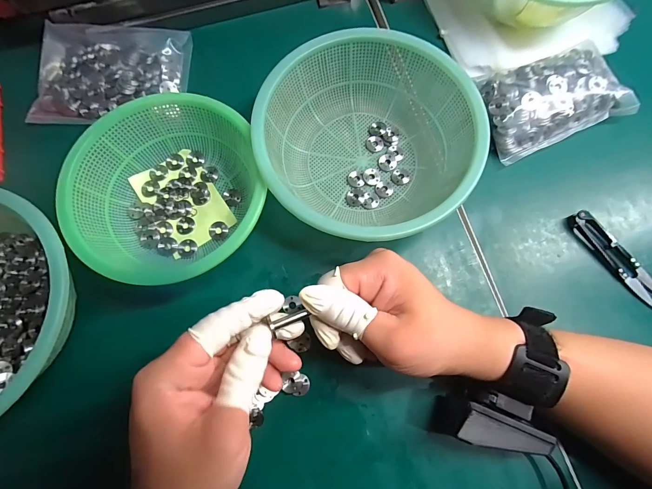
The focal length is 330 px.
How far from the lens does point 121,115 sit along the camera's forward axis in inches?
11.21

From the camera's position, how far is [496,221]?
31.4 cm

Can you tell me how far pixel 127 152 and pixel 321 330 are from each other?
24.6cm

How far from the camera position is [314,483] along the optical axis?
25.1cm

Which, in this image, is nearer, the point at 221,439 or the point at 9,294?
the point at 221,439

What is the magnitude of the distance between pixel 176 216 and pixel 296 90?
162 millimetres

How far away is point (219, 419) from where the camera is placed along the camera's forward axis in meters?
0.175

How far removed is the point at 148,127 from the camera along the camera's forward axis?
0.302m

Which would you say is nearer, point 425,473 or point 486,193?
point 425,473

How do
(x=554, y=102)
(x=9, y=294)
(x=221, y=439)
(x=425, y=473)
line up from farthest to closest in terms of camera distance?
(x=554, y=102)
(x=9, y=294)
(x=425, y=473)
(x=221, y=439)

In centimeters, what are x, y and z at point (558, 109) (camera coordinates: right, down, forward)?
(22.4, -13.0, 31.7)

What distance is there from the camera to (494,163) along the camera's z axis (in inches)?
12.79

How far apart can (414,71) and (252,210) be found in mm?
199

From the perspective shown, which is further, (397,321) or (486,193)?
(486,193)

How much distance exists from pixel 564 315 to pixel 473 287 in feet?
0.289

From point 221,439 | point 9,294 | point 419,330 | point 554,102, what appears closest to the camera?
point 221,439

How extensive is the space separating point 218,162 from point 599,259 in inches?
14.57

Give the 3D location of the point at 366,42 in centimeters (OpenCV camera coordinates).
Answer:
(3.7, -18.3, 29.8)

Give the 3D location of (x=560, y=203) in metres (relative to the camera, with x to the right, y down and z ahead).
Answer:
(0.228, -0.040, 0.320)

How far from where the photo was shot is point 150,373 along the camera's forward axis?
17.8 cm

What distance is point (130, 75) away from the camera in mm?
332

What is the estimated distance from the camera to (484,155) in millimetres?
258

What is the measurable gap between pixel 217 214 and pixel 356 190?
133mm
